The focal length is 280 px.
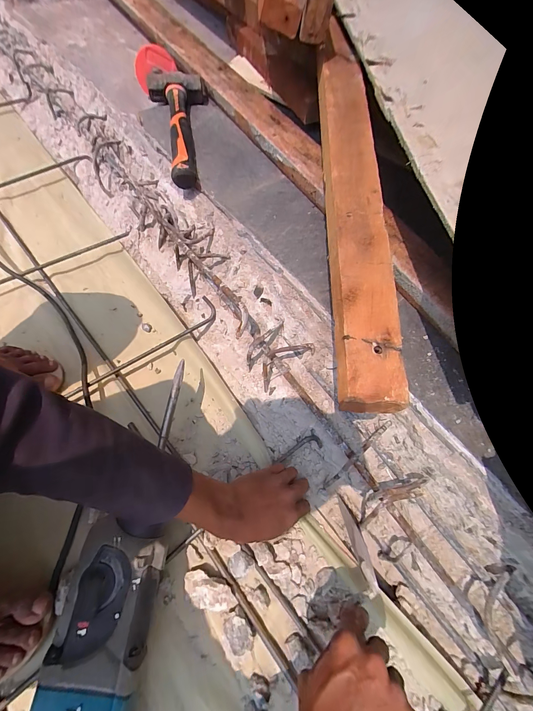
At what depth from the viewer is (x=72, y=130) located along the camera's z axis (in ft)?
2.129

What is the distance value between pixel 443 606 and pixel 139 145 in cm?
88.5

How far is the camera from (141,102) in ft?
1.843

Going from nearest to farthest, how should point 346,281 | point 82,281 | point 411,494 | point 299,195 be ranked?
point 346,281, point 411,494, point 299,195, point 82,281

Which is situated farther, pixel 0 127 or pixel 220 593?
pixel 0 127

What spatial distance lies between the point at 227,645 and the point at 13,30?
1281 mm

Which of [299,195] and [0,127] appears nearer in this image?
[299,195]

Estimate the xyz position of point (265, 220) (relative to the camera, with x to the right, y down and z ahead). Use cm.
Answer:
(-0.1, -21.4, 45.2)

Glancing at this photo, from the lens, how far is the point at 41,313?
0.497 m

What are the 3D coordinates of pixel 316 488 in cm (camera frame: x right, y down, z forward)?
(7.3, 19.6, 42.0)

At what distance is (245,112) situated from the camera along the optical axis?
0.493m

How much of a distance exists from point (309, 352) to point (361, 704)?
13.13 inches

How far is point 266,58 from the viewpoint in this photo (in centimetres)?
54.5

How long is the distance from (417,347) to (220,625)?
41.7 cm

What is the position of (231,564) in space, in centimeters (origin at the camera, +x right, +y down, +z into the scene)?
(-4.4, 26.5, 36.0)

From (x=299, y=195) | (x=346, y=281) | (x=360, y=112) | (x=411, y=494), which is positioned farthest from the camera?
(x=299, y=195)

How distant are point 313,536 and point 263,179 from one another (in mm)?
562

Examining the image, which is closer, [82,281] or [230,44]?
[82,281]

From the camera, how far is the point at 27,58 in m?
0.674

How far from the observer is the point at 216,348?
49.7 centimetres

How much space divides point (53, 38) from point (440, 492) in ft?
3.805

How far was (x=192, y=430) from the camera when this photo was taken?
1.446ft

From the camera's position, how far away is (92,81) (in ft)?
1.939
